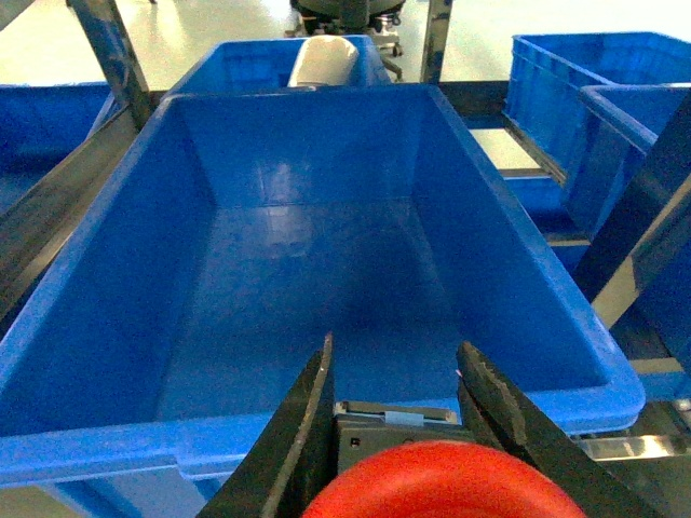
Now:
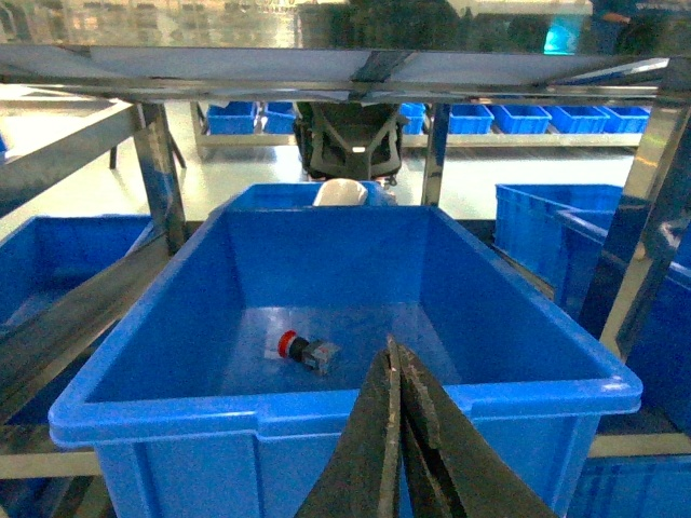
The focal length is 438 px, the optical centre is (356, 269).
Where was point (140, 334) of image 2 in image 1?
[58, 311]
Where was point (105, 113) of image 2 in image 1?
out of view
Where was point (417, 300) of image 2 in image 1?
[409, 196]
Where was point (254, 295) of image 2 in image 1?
[225, 195]
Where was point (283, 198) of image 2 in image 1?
[259, 60]
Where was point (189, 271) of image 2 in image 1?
[129, 198]
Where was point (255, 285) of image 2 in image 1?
[226, 183]
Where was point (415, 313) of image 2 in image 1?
[405, 212]
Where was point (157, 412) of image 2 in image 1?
[58, 454]
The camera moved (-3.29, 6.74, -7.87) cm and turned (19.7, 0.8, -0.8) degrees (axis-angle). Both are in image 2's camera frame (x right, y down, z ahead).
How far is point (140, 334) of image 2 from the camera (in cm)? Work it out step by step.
In image 1: (58, 311)
Lens distortion: small
With the camera's turn undone = (58, 311) rotated by (-19.7, -0.8, 0.8) degrees = (17, 471)
Disparity in y = 471 - 334 = 137 px
Pixels from centre = 471 - 269 = 202 px
Depth = (focal length × move down - pixels from centre × move ahead) / disparity = (438 × 6.74 - 202 × (-7.87)) / 137 = (2952.12 - (-1589.74)) / 137 = 4541.86 / 137 = 33.2 cm
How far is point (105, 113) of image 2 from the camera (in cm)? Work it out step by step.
In image 1: out of view, so can't triangulate
Depth by eye ≈ 82.7 cm
